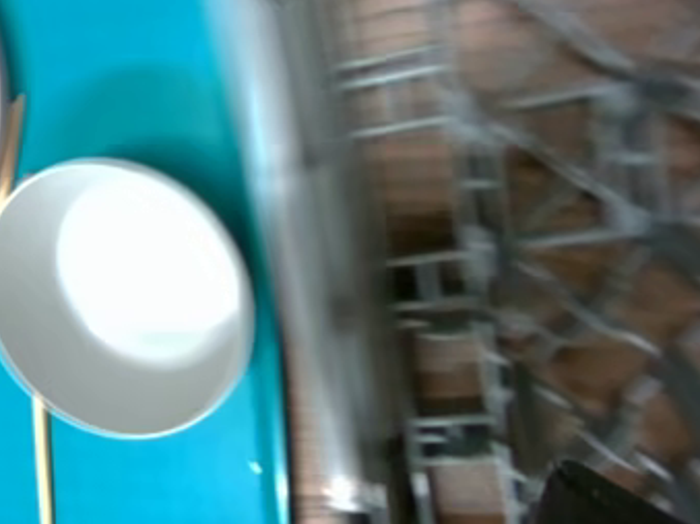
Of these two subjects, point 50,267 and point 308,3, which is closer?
point 308,3

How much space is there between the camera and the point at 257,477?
33.2cm

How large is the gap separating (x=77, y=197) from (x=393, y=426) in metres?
0.166

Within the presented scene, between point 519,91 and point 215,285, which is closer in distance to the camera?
point 519,91

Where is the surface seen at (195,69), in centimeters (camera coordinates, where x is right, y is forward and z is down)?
(-6.6, 27.8, -8.2)

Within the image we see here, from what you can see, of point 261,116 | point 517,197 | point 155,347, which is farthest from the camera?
point 155,347

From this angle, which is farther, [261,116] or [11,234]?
[11,234]

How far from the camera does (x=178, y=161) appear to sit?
0.291 meters

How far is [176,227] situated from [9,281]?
0.255 ft

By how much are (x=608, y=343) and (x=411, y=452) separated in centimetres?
9.3

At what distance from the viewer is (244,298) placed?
10.14 inches

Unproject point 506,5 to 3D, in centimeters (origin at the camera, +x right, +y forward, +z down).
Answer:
(5.5, 24.9, -9.2)

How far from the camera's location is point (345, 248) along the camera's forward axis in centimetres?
22.7

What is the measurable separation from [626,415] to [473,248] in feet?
0.301

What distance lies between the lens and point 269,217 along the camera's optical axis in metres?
0.190

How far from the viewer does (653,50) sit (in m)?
0.246

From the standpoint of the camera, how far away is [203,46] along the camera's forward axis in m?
0.274

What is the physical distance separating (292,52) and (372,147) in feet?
0.239

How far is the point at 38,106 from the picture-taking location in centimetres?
29.3

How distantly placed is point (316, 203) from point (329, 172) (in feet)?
0.046

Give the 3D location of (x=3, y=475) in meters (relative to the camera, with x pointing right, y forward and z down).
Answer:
(-0.199, 0.361, 0.124)

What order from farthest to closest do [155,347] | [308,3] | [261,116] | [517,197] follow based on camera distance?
[155,347] → [517,197] → [308,3] → [261,116]

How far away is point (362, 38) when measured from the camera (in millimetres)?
257
